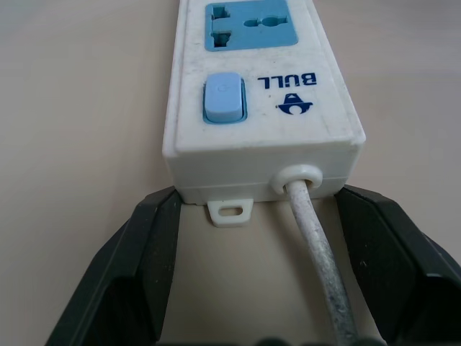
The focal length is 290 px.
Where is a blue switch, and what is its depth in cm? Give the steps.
Position in the image: (225, 102)
Edges: (204, 98), (245, 98)
Span in the image = 245 − 204 = 41 px
Real span ≈ 1.3 cm
Distance = focal length × real span / span in the image = 290 × 1.3 / 41 = 9.2 cm
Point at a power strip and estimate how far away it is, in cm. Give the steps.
Position in the image: (261, 115)
Edges: (167, 113), (355, 113)
Span in the image = 355 − 167 = 188 px
Real span ≈ 5.8 cm
Distance = focal length × real span / span in the image = 290 × 5.8 / 188 = 8.9 cm
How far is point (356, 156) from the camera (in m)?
0.083
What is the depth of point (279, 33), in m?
0.106
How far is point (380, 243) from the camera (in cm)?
7.1
